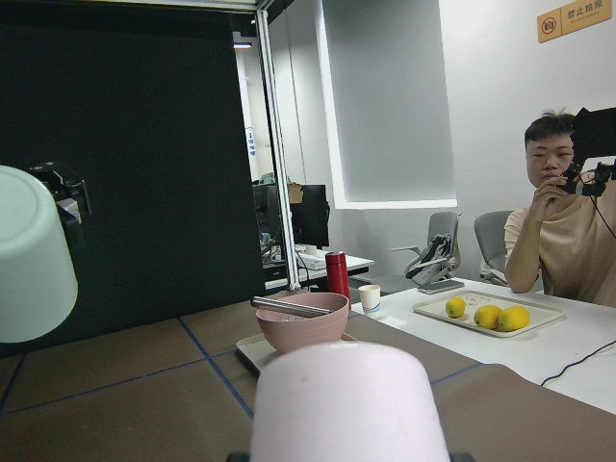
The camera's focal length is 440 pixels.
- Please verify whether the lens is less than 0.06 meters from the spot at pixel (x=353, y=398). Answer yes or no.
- no
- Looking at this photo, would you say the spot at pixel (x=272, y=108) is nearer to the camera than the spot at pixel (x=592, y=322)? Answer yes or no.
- no
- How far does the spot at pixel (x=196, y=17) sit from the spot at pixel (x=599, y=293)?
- 1.57 meters
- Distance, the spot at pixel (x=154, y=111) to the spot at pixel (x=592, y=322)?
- 1.38 meters
